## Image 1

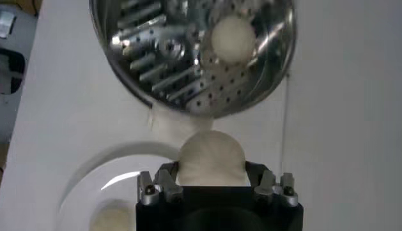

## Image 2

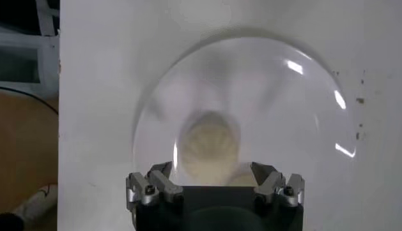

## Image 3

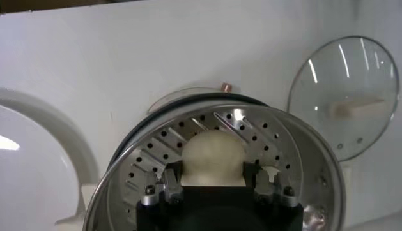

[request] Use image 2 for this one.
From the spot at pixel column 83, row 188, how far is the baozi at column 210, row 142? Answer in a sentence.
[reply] The 3D distance between the spot at pixel column 83, row 188 and the baozi at column 210, row 142 comes to 18.9 centimeters.
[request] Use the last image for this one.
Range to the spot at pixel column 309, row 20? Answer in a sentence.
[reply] The distance from the camera to the spot at pixel column 309, row 20 is 41.1 centimeters.
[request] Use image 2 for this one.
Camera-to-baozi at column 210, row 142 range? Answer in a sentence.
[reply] The baozi at column 210, row 142 has a depth from the camera of 30.2 centimeters.
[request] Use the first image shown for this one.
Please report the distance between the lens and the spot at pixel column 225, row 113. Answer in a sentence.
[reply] Measured from the camera, the spot at pixel column 225, row 113 is 28.2 centimeters away.
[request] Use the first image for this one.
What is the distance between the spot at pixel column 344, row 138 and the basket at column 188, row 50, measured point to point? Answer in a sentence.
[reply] The actual distance between the spot at pixel column 344, row 138 and the basket at column 188, row 50 is close to 51.9 centimeters.
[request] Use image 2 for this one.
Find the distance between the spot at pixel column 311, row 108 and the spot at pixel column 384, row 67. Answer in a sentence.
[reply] Going straight from the spot at pixel column 311, row 108 to the spot at pixel column 384, row 67 covers 14.6 centimeters.
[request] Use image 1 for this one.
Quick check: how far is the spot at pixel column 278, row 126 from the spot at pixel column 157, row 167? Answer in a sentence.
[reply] The estimated distance from the spot at pixel column 157, row 167 to the spot at pixel column 278, row 126 is 33.1 centimeters.
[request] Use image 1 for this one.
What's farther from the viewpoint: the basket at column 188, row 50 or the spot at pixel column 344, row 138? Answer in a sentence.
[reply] Between the basket at column 188, row 50 and the spot at pixel column 344, row 138, the object deeper in the scene is the spot at pixel column 344, row 138.
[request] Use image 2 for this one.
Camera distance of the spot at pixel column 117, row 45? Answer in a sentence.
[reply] The spot at pixel column 117, row 45 is at a depth of 28.6 centimeters.
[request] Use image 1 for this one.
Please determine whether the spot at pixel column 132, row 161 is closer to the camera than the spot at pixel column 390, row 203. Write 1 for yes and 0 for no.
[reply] 1
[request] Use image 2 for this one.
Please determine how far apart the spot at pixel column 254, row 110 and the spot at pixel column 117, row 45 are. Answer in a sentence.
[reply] As the crow flies, the spot at pixel column 254, row 110 to the spot at pixel column 117, row 45 is 21.3 centimeters.
